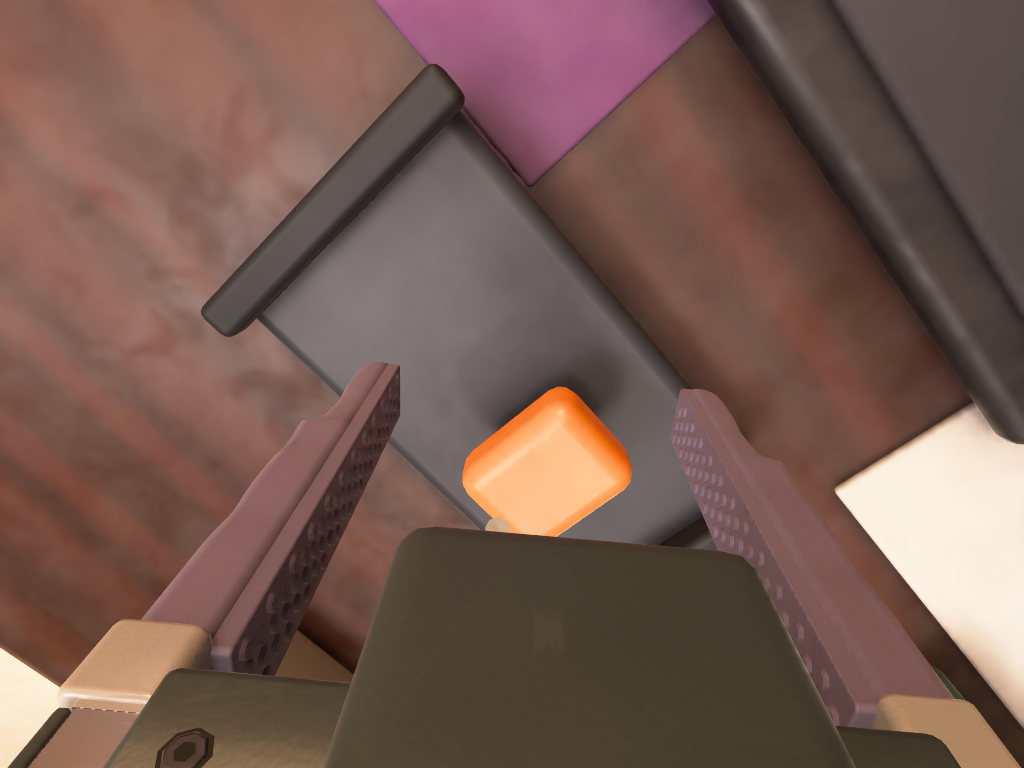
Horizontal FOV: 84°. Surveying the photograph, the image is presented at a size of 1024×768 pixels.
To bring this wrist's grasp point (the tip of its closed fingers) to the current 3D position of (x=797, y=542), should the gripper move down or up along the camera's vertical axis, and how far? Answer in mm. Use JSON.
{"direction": "down", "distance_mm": 23}

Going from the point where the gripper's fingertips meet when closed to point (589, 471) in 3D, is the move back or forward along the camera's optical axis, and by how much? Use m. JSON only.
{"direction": "forward", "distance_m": 0.038}

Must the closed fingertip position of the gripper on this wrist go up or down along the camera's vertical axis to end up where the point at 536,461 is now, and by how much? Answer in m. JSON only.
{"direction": "down", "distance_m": 0.023}

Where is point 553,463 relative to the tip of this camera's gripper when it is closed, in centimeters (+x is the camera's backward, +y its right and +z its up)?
(-3.7, 0.7, -2.3)

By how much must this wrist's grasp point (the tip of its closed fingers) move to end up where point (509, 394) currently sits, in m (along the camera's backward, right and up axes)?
(-0.076, -0.009, 0.001)

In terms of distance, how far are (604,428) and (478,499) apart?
5.4cm

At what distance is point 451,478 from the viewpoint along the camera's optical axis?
0.261 meters

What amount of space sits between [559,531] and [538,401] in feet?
0.165

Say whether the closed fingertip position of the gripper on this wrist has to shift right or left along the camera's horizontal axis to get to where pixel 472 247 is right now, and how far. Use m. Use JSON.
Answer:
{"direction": "left", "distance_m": 0.023}

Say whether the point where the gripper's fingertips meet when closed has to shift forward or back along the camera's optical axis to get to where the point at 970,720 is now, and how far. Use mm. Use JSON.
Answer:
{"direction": "back", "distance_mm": 98}

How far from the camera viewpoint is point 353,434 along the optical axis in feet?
0.416

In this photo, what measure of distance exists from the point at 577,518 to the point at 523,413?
4.4 cm

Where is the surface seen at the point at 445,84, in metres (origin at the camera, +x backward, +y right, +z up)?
(-0.188, -0.022, 0.098)

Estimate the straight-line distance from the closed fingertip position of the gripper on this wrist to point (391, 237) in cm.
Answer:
9.8

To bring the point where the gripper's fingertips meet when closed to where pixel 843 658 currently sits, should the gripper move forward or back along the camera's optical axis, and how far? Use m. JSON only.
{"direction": "back", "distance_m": 0.088}

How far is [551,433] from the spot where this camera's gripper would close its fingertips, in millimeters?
36

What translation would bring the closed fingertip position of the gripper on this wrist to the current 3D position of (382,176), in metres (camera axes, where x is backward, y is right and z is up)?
(-0.032, -0.053, 0.078)

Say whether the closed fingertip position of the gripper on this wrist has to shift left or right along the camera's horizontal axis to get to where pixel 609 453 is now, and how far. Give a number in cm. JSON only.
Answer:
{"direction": "right", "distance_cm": 2.8}

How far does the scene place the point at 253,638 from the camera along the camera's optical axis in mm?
81

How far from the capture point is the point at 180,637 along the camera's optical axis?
0.072m
